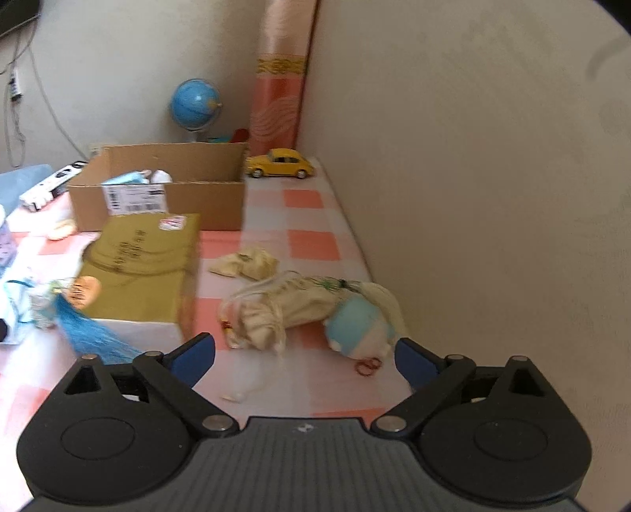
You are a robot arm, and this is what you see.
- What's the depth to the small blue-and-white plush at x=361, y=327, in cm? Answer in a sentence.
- From the look of it, the small blue-and-white plush at x=361, y=327 is 20.6 cm from the camera.
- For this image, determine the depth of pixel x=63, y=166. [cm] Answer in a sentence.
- From the viewpoint of this photo, pixel x=63, y=166 is 107.7 cm away.
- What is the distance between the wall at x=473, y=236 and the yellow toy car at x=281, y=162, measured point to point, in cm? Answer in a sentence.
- Taking depth into account, the wall at x=473, y=236 and the yellow toy car at x=281, y=162 are 36.3 cm apart.
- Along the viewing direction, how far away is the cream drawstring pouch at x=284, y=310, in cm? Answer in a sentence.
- From the viewpoint of this photo, the cream drawstring pouch at x=284, y=310 is 21.2 cm away.
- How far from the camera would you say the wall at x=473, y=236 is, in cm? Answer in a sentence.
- The camera's distance to the wall at x=473, y=236 comes out to 16.6 cm.
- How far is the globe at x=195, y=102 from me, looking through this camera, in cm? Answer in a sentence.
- The camera's distance to the globe at x=195, y=102 comes out to 90.6 cm.
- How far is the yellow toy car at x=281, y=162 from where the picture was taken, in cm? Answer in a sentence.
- The range from the camera to the yellow toy car at x=281, y=162 is 45.9 cm.
